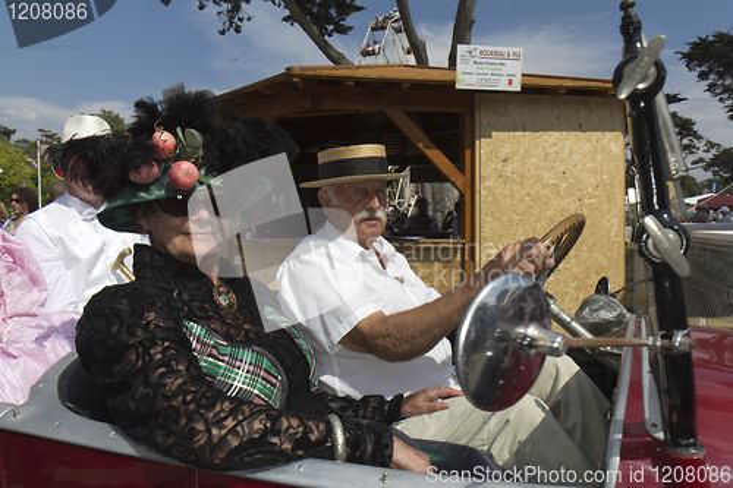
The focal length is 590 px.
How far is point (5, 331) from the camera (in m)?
1.627
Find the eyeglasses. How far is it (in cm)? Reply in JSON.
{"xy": [197, 202], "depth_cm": 116.8}
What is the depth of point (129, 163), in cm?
112.2
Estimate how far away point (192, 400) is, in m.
0.920
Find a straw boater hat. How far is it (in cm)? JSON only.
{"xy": [352, 166], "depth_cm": 151.9}
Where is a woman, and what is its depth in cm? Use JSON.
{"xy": [217, 321], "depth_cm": 113.1}
